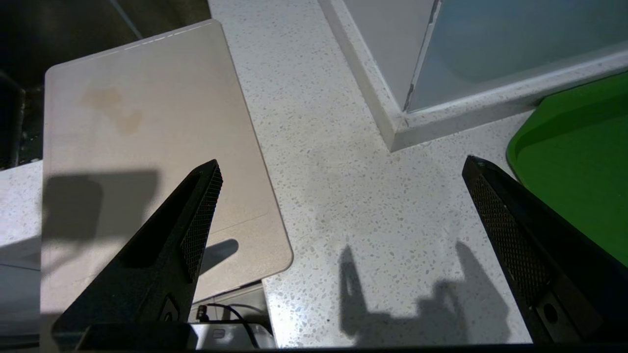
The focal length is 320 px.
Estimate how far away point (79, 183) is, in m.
0.36
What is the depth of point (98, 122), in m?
0.40
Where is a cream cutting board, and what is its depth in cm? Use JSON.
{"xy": [138, 146], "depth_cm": 38.0}
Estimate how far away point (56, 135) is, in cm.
39.8
